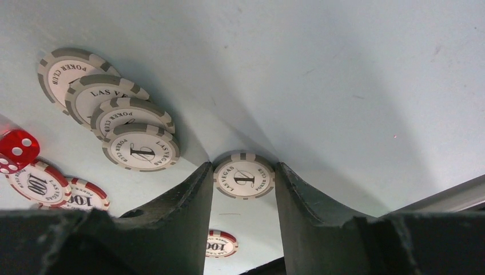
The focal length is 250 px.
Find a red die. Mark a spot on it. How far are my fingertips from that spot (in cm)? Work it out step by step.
Where the fingertips would meet: at (243, 167), depth: about 14.9 cm
Red die: at (19, 144), depth: about 13.0 cm
Ahead = object depth - fingertip depth = 13.0 - 14.9 = -1.9 cm
Right of the fingertips: about -12.0 cm
Down from the fingertips: about -1.4 cm
Total distance = sqrt(ahead^2 + right^2 + down^2) = sqrt((-1.9)^2 + (-12.0)^2 + (-1.4)^2) = 12.2 cm
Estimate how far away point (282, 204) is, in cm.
12.0
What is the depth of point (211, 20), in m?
0.10
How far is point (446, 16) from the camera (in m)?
0.10
